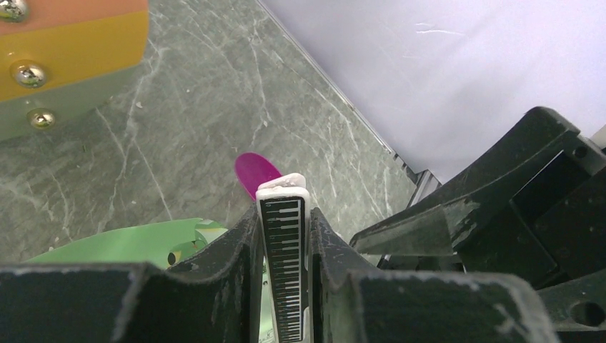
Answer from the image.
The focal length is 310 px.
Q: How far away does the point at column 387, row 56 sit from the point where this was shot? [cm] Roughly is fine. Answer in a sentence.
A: The distance between the lens and the point at column 387, row 56 is 61 centimeters.
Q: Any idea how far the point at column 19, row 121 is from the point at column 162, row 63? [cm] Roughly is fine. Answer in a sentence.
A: The point at column 19, row 121 and the point at column 162, row 63 sit about 21 centimeters from each other.
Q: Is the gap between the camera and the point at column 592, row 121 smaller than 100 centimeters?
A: yep
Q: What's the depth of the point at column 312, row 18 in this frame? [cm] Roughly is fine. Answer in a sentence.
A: Measured from the camera, the point at column 312, row 18 is 65 centimeters away.
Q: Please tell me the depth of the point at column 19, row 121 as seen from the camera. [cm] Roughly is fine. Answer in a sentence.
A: The camera sees the point at column 19, row 121 at a depth of 31 centimeters.
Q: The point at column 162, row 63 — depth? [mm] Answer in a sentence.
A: The depth of the point at column 162, row 63 is 472 millimeters.
